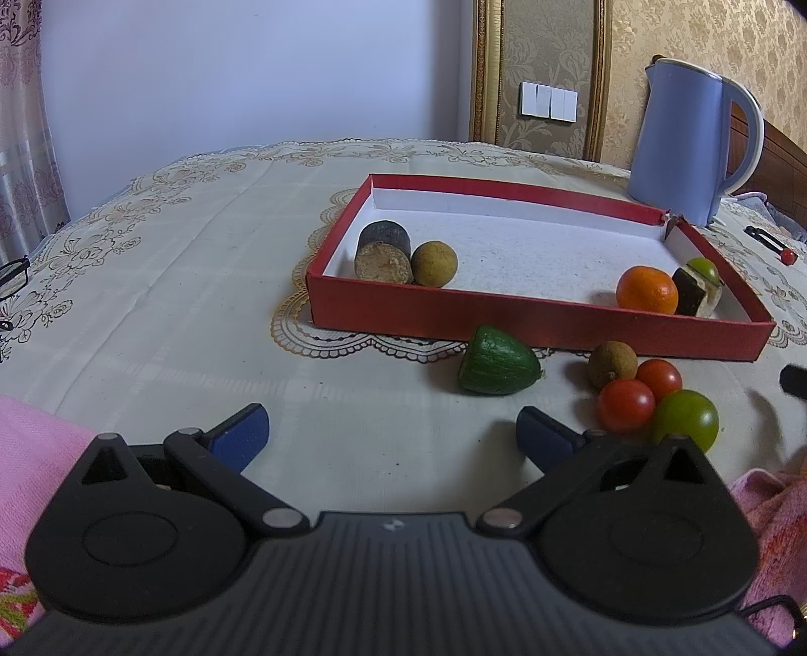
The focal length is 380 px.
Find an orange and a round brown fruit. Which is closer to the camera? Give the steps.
Orange: pixel (647, 290), depth ≈ 19.1 cm
Round brown fruit: pixel (434, 264), depth ≈ 22.0 cm
Comparison: 19.1 < 22.0
Answer: orange
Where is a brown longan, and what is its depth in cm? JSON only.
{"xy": [612, 364], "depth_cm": 15.6}
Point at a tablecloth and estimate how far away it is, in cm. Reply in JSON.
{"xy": [152, 283], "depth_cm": 24.7}
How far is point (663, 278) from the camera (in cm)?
19.3
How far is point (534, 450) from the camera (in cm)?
11.9
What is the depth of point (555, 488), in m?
0.068
